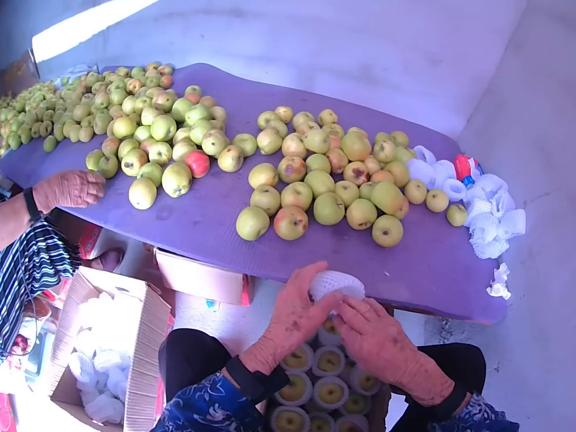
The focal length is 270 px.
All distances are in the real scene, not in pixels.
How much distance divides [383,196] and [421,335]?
0.653 meters

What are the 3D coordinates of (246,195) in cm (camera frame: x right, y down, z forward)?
(-9.2, -4.5, 59.0)

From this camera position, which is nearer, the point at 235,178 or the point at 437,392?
the point at 437,392

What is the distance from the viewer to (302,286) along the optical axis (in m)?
0.347

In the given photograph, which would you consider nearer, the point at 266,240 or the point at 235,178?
the point at 266,240

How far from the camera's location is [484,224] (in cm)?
54.7

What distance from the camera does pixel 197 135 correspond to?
61.6 cm

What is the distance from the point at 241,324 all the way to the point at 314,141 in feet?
2.014

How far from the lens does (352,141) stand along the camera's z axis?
618 millimetres

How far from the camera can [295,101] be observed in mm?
960

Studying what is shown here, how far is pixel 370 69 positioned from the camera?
0.892 m

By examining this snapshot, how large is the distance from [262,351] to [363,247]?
0.314 metres

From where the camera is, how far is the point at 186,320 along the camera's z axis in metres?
0.791

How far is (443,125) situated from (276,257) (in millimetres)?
896

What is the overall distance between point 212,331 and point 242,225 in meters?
0.489

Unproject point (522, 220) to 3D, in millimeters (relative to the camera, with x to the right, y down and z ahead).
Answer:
(552, 1, 462)

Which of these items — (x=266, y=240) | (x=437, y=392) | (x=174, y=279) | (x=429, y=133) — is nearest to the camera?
(x=437, y=392)

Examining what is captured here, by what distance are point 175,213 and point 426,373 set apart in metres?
0.535

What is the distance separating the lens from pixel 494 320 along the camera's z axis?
17.41 inches

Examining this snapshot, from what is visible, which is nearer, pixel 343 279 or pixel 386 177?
pixel 343 279

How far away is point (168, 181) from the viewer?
0.535 meters

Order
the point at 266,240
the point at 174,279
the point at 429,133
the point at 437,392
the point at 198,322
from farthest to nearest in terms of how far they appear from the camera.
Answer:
the point at 429,133 > the point at 198,322 > the point at 174,279 > the point at 266,240 > the point at 437,392

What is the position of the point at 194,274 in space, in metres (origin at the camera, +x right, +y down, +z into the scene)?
(-0.247, 0.147, 0.661)
